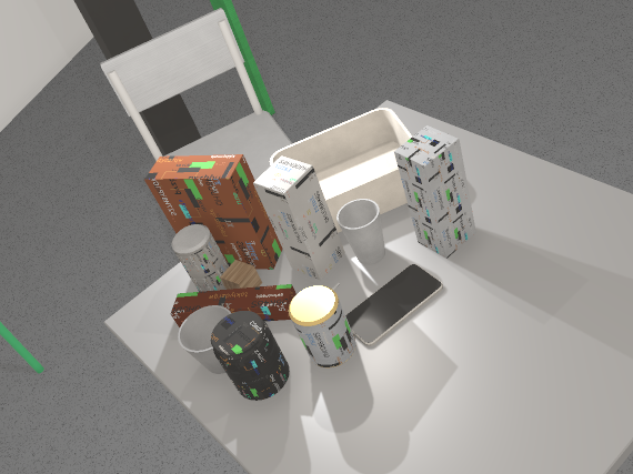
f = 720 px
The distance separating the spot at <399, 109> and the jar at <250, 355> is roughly 27.6 in.
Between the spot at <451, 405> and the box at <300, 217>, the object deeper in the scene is the box at <300, 217>.
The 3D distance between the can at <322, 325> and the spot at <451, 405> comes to 8.1 in.
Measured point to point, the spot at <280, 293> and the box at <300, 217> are 5.2 in apart.
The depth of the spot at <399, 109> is 58.8 in.
